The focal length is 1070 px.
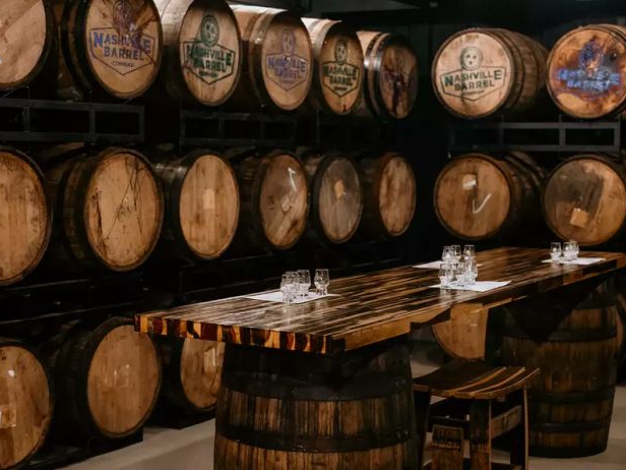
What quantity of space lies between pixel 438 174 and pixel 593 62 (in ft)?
6.47

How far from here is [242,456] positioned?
12.9ft

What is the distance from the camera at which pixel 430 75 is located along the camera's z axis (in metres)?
9.97

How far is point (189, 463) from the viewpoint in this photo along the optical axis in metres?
6.01

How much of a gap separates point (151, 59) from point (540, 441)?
3.13m

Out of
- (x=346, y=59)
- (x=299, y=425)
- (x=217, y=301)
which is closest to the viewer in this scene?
(x=299, y=425)

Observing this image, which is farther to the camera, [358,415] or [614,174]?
[614,174]

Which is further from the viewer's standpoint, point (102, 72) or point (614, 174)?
point (614, 174)

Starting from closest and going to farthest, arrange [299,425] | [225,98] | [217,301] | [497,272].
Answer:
[299,425]
[217,301]
[497,272]
[225,98]

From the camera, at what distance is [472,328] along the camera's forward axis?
8.26 metres

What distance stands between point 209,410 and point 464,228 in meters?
2.74

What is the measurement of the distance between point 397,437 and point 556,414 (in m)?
2.28

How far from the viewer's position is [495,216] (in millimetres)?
8401

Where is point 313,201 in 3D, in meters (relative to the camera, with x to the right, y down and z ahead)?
(0.00, -0.24, 7.71)

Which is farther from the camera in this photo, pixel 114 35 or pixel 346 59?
pixel 346 59

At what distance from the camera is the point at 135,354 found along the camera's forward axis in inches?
245

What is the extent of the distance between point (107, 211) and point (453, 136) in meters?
3.74

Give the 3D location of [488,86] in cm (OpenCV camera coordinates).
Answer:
(138, -117, 843)

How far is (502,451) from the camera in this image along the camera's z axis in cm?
616

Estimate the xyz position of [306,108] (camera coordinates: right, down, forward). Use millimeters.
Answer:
(-49, -939, 7943)

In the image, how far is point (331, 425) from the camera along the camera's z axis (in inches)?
152

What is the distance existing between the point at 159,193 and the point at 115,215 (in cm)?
39

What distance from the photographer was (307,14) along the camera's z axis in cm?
960
